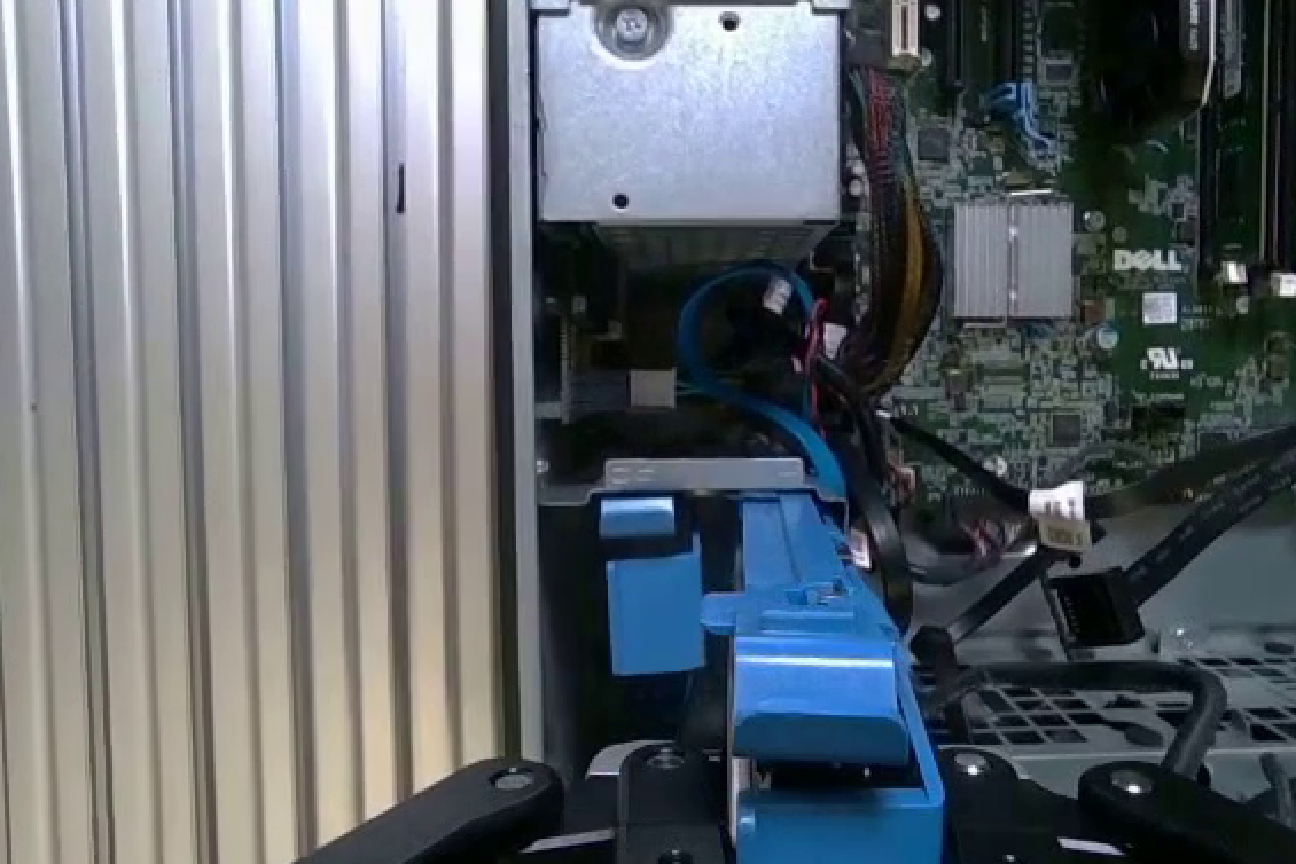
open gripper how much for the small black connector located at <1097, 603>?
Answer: Approx. 1.4cm
